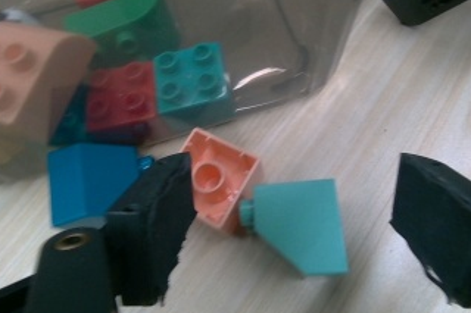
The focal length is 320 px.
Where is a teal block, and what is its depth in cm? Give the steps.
Location: (290, 213)
Endpoints: (287, 182), (297, 270)
Size in pixels = sqrt((297 - 287)^2 + (270 - 182)^2) = 89 px
Physical size ≈ 3.0 cm
Distance = focal length * physical size / size in pixels = 320 * 3.0 / 89 = 10.8 cm
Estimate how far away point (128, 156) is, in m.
0.138
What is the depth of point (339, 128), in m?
0.156
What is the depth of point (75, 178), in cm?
12.1
